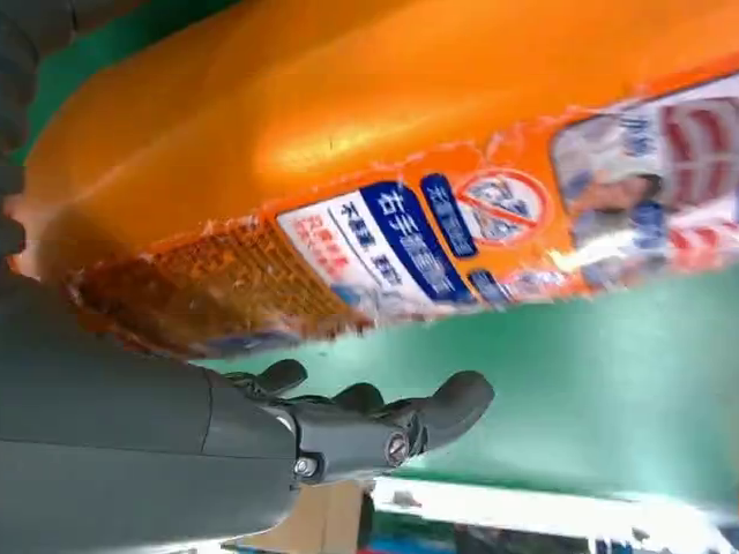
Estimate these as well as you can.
<question>Which is closest to the camera between the point at 334,372 and the point at 305,533?</question>
<answer>The point at 334,372</answer>
<question>Which of these two is further from the camera: the point at 325,353, the point at 535,327?</question>
<answer>The point at 325,353</answer>
<question>Tell me if the point at 353,358 is nearer to the camera than 0.6 m.</question>
<answer>Yes</answer>
